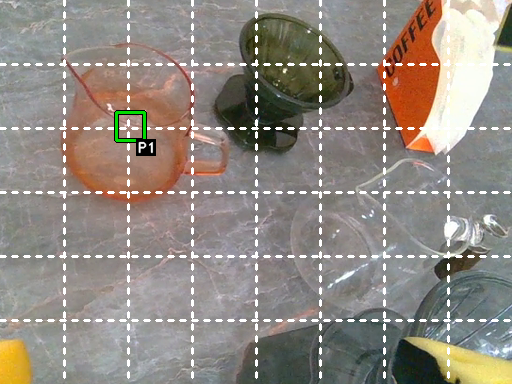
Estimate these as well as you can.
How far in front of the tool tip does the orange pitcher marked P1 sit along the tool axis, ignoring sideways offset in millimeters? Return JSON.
{"answer_mm": 167}

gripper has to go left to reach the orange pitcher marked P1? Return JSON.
{"answer": true}

